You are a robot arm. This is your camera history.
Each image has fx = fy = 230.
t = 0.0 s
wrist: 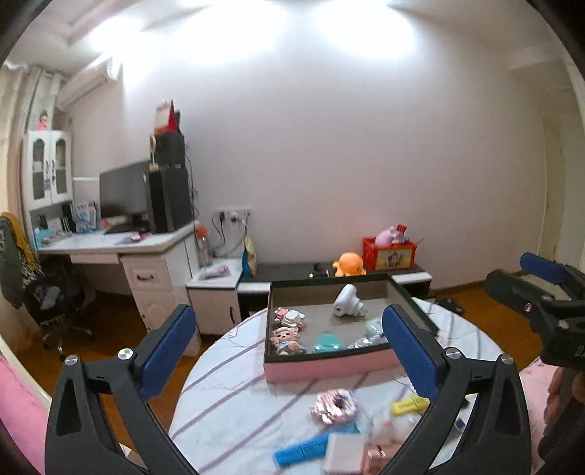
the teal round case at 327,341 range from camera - 0.3m.
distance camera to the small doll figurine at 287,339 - 0.3m.
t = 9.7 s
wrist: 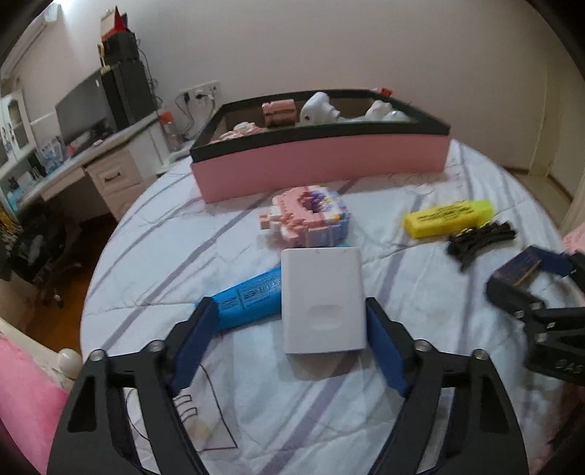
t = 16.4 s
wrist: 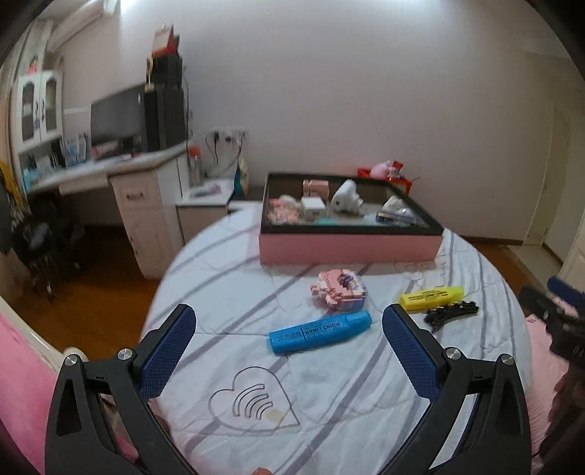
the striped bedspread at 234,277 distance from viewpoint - 0.3m.
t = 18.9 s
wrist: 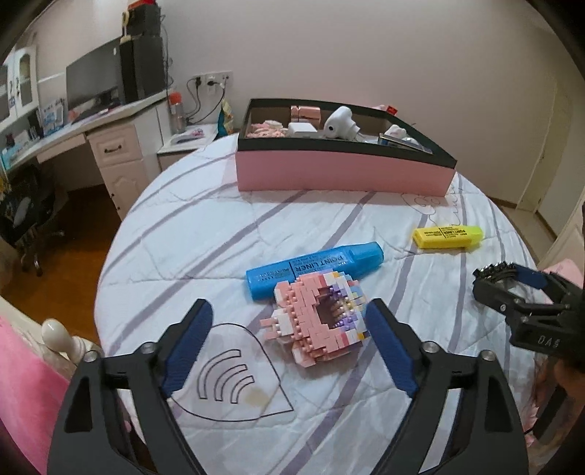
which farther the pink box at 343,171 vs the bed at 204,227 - The pink box.
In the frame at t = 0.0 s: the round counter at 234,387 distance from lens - 0.3m.
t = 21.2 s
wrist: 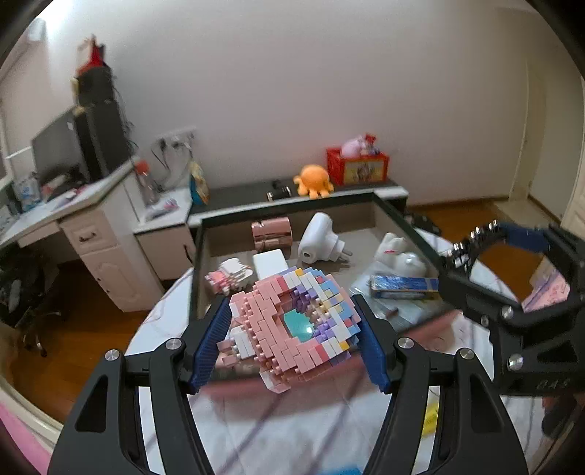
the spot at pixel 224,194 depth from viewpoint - 1.2m.
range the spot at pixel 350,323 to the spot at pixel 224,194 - 1.2m.
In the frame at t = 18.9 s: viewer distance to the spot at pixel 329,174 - 0.2m.
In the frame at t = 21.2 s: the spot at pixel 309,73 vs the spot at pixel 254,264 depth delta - 0.7m.
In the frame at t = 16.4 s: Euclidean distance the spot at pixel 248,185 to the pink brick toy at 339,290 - 1.3m.
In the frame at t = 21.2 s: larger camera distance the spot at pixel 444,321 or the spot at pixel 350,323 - The spot at pixel 444,321.
